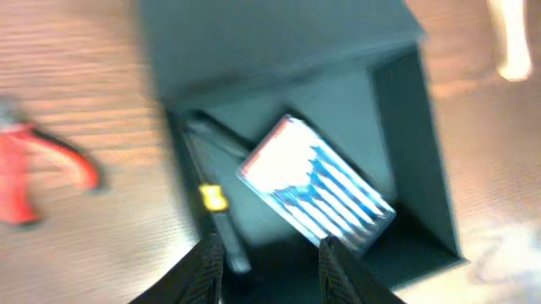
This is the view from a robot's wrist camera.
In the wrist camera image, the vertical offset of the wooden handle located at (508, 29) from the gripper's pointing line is 6.2 centimetres up.
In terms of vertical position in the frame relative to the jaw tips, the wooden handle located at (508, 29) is further up.
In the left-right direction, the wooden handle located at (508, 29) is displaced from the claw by 27.2 centimetres right.
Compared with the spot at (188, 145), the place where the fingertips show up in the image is lower.
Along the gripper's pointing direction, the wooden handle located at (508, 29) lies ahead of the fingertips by 27.4 centimetres.
